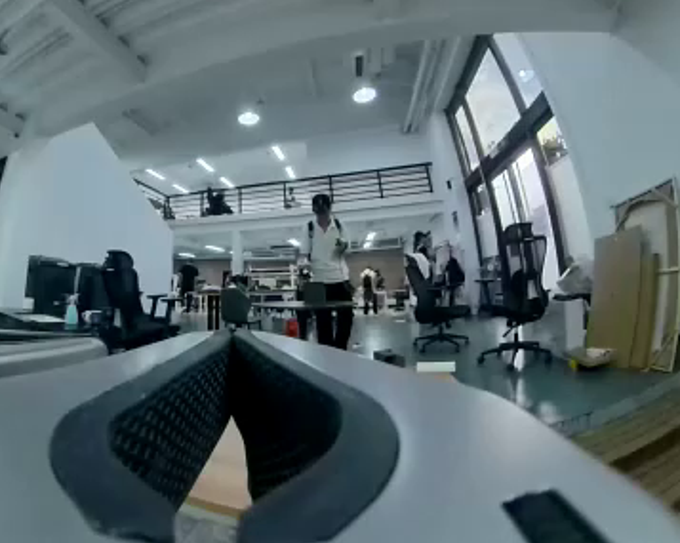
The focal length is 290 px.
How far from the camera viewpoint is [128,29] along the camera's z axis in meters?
1.104

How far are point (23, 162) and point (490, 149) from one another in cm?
674.7

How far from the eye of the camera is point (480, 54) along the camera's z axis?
4.025 m

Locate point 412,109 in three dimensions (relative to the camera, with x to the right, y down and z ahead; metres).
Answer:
(1.843, -3.510, 6.063)

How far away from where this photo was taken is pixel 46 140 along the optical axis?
180.1cm

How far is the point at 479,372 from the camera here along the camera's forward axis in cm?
264.2

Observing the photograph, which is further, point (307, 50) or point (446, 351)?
point (446, 351)

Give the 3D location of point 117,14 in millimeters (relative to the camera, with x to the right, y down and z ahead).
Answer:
(-1323, -1616, 952)

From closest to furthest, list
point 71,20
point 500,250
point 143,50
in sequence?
point 71,20 < point 143,50 < point 500,250

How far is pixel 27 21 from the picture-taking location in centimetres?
63.8

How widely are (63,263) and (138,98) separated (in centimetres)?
209.9

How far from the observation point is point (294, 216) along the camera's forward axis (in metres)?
5.838

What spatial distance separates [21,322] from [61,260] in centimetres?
161.4

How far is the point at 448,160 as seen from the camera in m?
6.077

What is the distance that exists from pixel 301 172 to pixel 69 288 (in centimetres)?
570.4

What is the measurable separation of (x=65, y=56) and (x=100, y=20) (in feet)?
1.785

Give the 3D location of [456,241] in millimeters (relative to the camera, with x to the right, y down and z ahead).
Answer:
(2435, -555, 6230)

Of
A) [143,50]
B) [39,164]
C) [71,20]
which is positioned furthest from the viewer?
[39,164]

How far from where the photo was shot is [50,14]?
2.054 feet

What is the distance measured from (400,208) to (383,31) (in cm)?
535.6

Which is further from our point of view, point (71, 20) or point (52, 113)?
point (52, 113)

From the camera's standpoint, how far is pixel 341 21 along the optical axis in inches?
56.28

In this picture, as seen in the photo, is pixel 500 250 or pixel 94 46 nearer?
pixel 94 46
